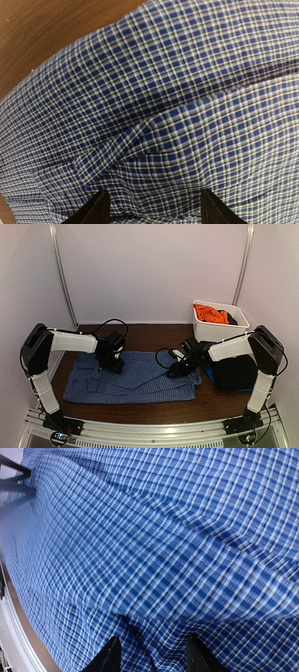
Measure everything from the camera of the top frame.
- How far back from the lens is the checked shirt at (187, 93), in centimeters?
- Estimated at 9.4 cm.
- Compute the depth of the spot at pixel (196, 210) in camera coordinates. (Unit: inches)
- Maybe 3.8 in.
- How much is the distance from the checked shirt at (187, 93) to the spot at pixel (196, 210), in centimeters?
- About 8.2 cm apart.
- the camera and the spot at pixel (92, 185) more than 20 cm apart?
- no
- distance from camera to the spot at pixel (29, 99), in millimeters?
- Close to 102 mm.
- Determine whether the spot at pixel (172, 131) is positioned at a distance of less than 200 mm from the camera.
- yes
